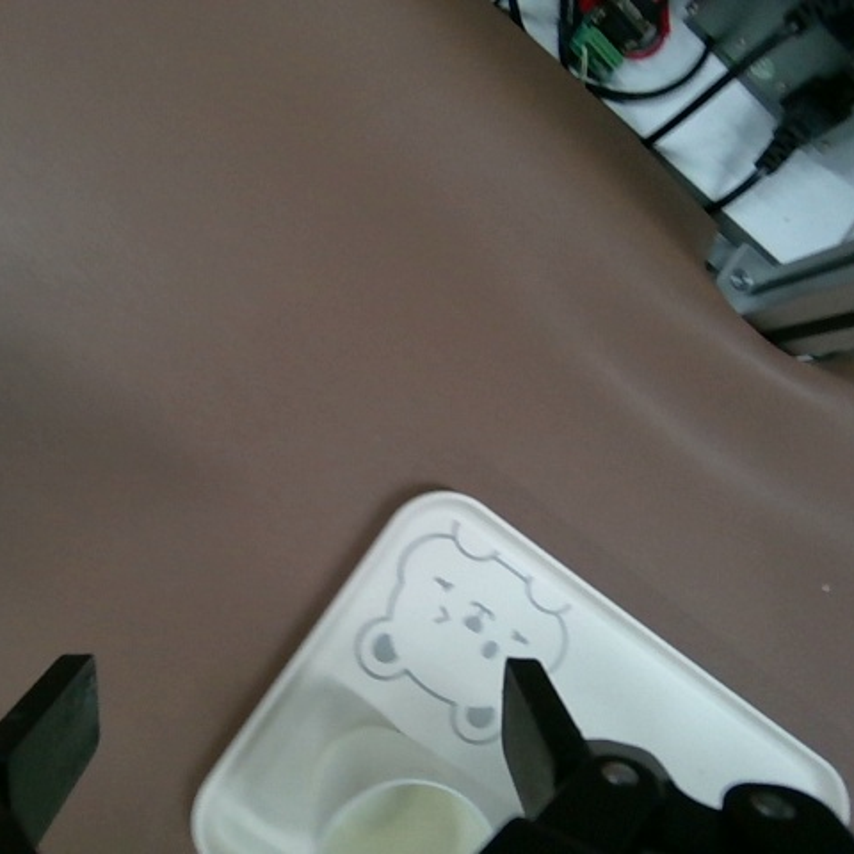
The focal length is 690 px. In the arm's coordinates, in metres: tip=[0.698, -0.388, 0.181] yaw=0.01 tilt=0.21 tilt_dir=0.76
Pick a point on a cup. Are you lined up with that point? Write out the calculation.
Cup: pixel (401, 817)
Spot straight below the gripper: (269, 578)
Gap right in the image ≈ 0.060 m
Gap up in the image ≈ -0.116 m
Image right, in the arm's axes = (cos(yaw), sin(yaw)) = (cos(0.01), sin(0.01)) = (1.000, 0.010)
Image up, in the arm's axes = (-sin(yaw), cos(yaw)) = (-0.010, 1.000)
Move = gap right · image right + gap up · image up = 0.060 · (1.000, 0.010) + (-0.116) · (-0.010, 1.000) = (0.061, -0.115) m
Goal = tip + move = (0.698, -0.388) + (0.061, -0.115) = (0.759, -0.503) m
Length of the move = √(0.061² + (-0.115)²) = 0.130 m
Lined up (within 0.02 m)? 0.130 ≥ 0.02, so no
